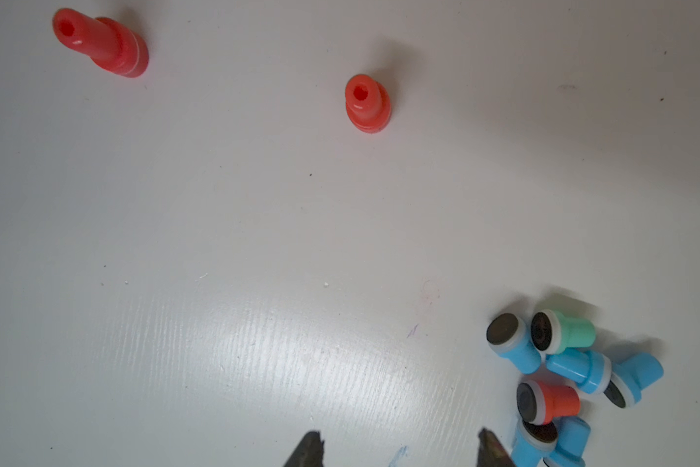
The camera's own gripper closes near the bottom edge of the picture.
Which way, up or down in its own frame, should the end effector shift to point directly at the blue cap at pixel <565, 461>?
To aim directly at the blue cap at pixel <565, 461>, the end effector must shift, in its own frame, down.
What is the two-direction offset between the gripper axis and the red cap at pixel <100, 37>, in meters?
In gripper coordinates, pointing the fingers straight at the red cap at pixel <100, 37> calls for a shift of 0.161 m left and 0.111 m up.
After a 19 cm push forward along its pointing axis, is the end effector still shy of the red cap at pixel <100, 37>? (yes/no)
No.
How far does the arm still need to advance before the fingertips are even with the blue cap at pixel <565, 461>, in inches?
Around 3.2 in to go.
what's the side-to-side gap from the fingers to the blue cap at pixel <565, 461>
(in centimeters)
11.1 cm right to line up with the blue cap at pixel <565, 461>.
